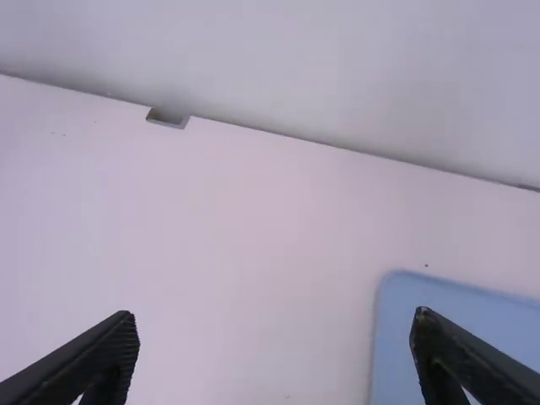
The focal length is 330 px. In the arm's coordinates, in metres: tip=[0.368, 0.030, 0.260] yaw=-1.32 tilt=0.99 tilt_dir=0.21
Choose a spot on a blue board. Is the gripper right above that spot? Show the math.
Blue board: pixel (503, 320)
Spot straight below the gripper: (257, 382)
Offset right in the picture ≈ 0.297 m
Offset up in the picture ≈ 0.065 m
Picture right, in the arm's axes = (cos(yaw), sin(yaw)) = (cos(-1.32), sin(-1.32)) = (0.248, -0.969)
Picture up, in the arm's axes = (-sin(yaw), cos(yaw)) = (0.969, 0.248)
Move = offset right × picture right + offset up × picture up = 0.297 × (0.248, -0.969) + 0.065 × (0.969, 0.248) = (0.137, -0.272) m
New position = tip + move = (0.368, 0.030) + (0.137, -0.272) = (0.505, -0.242) m
Distance to move = √(0.137² + (-0.272)²) = 0.305 m
Lined up (within 0.02 m)? 0.305 ≥ 0.02, so no
